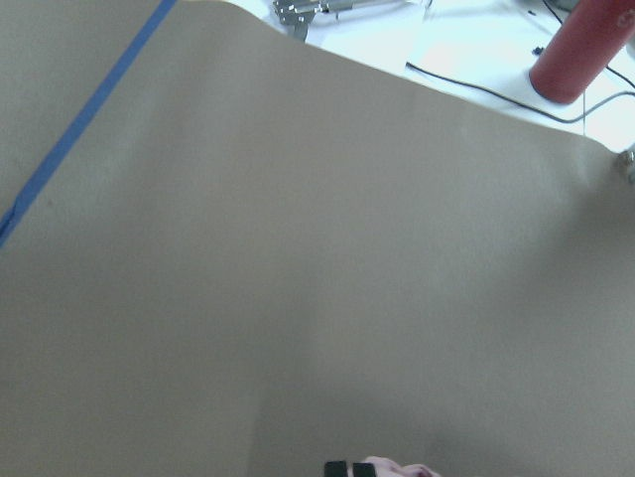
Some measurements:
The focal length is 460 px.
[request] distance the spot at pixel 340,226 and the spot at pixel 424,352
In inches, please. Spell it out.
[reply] four inches
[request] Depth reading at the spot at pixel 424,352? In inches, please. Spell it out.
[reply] ten inches
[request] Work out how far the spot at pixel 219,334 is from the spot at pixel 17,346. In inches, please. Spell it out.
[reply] four inches
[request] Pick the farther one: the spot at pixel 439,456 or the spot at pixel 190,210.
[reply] the spot at pixel 190,210
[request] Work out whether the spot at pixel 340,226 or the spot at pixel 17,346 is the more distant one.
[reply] the spot at pixel 340,226
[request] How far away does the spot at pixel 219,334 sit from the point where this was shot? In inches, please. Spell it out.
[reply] ten inches
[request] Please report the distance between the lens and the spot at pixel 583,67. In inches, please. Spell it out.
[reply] nineteen inches
